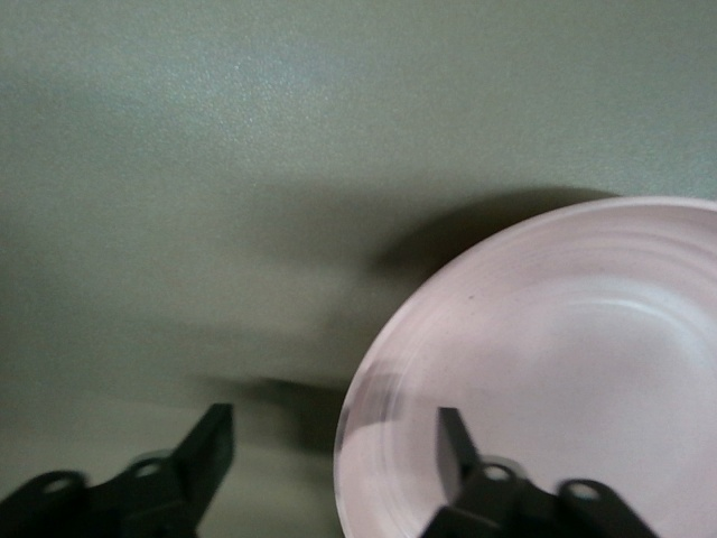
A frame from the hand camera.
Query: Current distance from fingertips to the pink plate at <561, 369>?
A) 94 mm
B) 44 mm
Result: A
